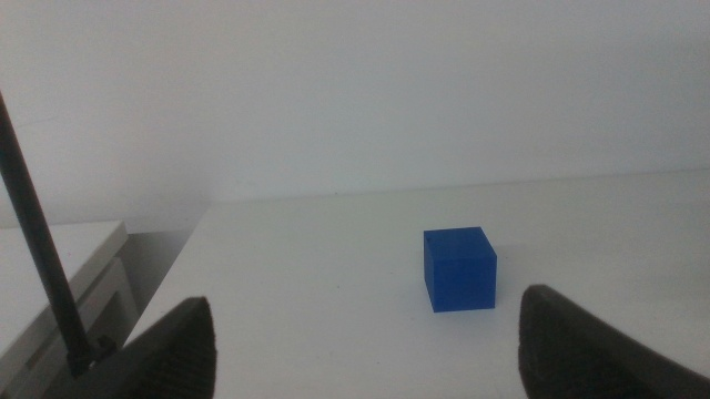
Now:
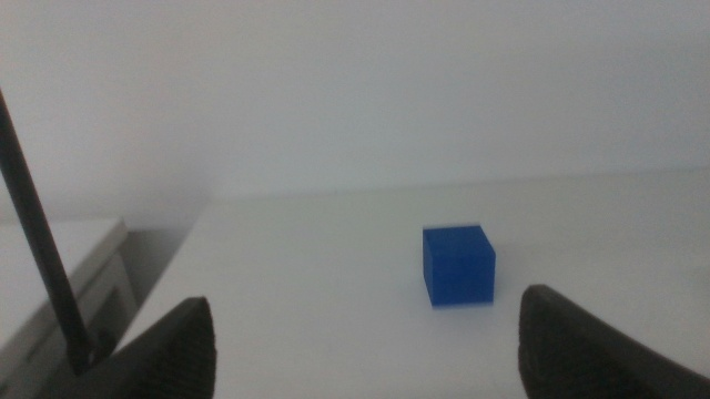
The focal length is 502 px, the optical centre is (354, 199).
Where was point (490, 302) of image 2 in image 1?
[492, 304]
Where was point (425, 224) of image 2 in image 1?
[426, 226]
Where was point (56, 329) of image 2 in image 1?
[56, 335]
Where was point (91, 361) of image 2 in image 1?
[92, 366]
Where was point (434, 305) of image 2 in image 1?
[435, 308]
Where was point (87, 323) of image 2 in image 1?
[87, 328]
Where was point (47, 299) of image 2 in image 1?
[47, 304]
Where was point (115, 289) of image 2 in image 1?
[116, 294]
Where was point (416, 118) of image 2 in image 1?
[416, 119]
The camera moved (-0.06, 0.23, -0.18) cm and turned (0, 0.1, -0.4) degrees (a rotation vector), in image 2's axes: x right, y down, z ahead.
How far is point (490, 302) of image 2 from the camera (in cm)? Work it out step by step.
In image 1: (492, 304)
Lens distortion: small
Without the rotation = (492, 304) rotated by (0, -0.1, 0.4) degrees = (490, 305)
Parallax in y = 305 - 302 = 3 px, too small to triangulate
Depth ≈ 42.4 cm
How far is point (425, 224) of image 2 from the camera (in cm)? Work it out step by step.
In image 1: (426, 226)
Lens distortion: small
Without the rotation = (426, 226) rotated by (0, -0.1, 0.4) degrees = (425, 226)
Parallax in y = 226 - 224 = 2 px, too small to triangulate
Depth ≈ 56.7 cm
